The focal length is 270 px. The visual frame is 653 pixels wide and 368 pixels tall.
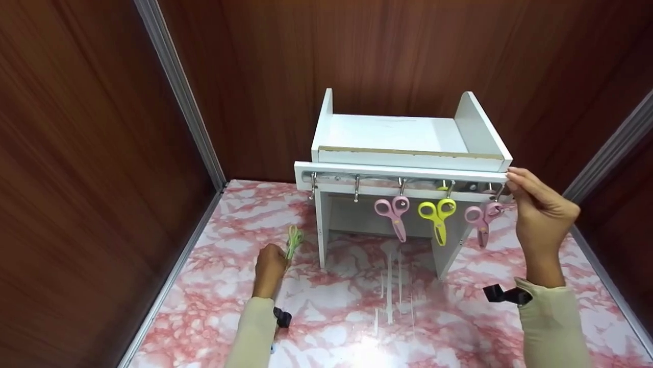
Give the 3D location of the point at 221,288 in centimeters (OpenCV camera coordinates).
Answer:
(-26.2, 26.6, 70.3)

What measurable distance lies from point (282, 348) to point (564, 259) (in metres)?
0.773

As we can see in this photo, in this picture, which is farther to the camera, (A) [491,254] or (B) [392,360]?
(A) [491,254]

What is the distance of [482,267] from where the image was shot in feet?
2.358

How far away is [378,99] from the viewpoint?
72.4 cm

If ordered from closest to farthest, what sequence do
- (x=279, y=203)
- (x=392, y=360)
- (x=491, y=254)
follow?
(x=392, y=360)
(x=491, y=254)
(x=279, y=203)

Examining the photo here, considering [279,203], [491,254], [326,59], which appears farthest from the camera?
[279,203]

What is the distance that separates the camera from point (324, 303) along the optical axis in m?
0.664

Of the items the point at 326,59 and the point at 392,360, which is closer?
the point at 392,360

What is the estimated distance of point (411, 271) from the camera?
72.2 cm

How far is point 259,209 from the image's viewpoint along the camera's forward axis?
89.4cm

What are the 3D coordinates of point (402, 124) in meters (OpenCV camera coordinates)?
(0.195, -0.148, 0.643)

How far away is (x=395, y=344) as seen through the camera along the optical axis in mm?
595

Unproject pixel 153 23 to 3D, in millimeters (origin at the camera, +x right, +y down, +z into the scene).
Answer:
(-398, -386, 639)

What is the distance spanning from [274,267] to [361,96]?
19.48 inches

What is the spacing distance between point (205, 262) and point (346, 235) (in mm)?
414

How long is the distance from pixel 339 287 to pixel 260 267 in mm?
211

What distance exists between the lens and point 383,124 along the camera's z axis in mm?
642

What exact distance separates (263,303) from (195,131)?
579mm

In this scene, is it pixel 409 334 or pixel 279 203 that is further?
pixel 279 203

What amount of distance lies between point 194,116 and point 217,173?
236 mm

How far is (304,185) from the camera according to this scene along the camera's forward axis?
498mm

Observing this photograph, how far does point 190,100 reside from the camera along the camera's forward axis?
79.0 cm
